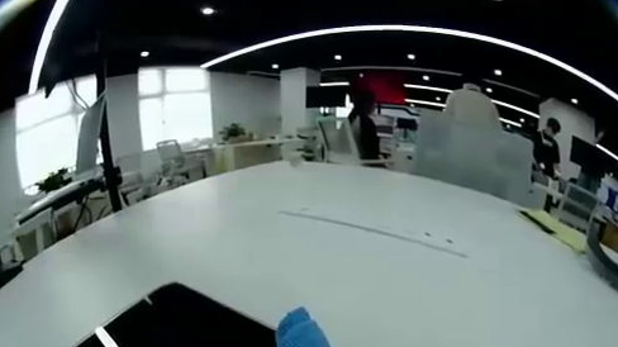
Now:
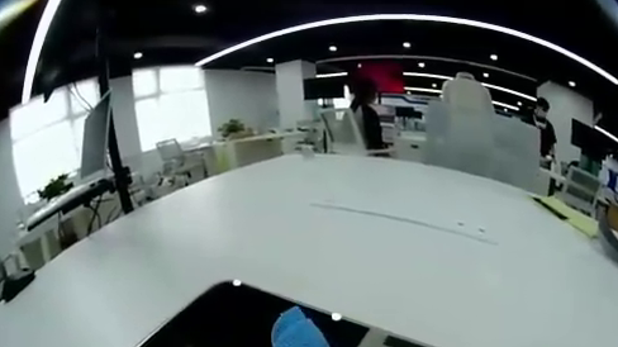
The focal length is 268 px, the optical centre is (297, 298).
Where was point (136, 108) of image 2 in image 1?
[139, 106]
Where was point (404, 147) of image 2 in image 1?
[402, 158]
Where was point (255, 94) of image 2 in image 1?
[258, 99]
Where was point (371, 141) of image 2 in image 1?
[366, 151]
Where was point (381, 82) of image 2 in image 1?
[380, 93]
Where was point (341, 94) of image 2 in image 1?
[342, 103]
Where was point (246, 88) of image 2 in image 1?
[249, 92]
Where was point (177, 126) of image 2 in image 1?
[180, 126]
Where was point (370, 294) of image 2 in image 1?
[301, 301]
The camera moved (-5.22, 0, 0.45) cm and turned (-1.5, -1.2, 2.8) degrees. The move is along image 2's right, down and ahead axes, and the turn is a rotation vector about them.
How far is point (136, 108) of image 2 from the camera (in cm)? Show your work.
Match in image 1: (139, 106)
Lens distortion: too large to triangulate
Depth ≈ 315.0 cm
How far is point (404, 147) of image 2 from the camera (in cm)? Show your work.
Match in image 1: (402, 158)
Lens distortion: too large to triangulate
Depth ≈ 205.5 cm
